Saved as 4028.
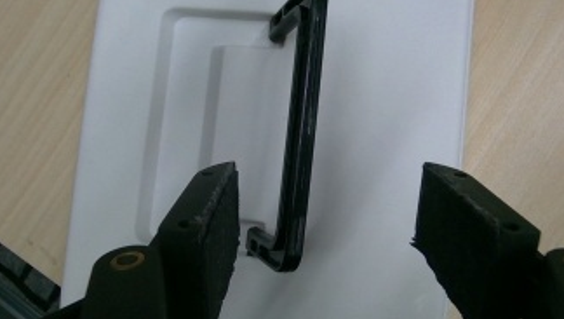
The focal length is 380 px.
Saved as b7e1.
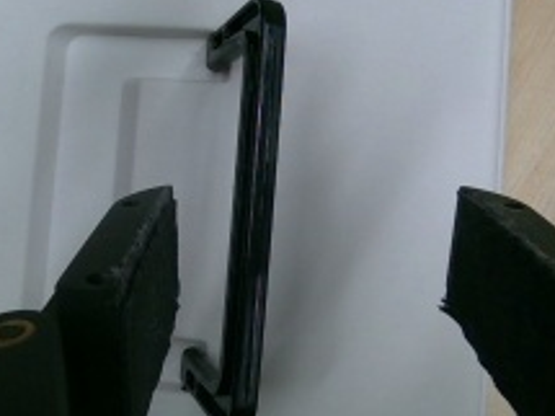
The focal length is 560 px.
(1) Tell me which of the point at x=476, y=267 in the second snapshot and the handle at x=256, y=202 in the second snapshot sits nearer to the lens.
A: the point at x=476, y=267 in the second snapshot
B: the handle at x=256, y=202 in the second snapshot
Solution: A
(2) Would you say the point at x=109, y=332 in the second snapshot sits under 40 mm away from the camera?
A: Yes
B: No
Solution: B
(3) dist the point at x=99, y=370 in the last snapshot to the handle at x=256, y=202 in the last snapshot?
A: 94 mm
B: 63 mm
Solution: B
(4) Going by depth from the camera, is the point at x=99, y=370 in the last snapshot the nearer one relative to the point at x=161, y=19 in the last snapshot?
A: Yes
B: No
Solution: A
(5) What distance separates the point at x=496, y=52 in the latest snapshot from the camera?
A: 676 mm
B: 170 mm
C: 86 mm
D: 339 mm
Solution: B
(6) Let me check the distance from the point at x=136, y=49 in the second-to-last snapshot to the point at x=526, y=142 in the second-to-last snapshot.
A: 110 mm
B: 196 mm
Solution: B
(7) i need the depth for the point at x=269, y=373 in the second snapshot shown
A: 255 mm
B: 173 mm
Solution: B
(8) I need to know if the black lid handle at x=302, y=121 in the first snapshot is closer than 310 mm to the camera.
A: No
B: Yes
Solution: B
